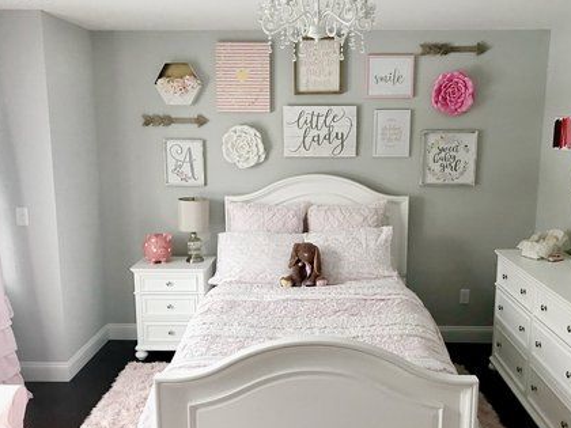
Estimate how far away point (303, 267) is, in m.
3.23
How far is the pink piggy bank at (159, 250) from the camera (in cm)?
368.6
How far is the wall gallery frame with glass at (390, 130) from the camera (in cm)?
376.6
